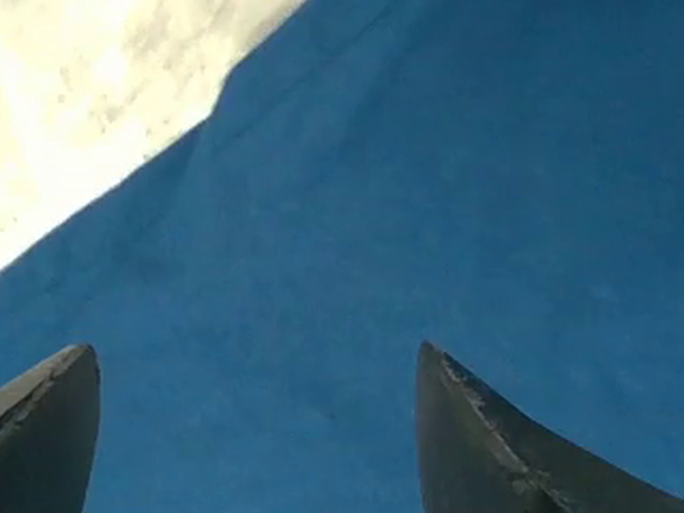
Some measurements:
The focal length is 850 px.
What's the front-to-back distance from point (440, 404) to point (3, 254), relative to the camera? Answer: 148mm.
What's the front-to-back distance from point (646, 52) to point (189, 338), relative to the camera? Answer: 40mm.
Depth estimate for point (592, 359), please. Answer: 261mm.
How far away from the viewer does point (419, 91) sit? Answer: 242mm.
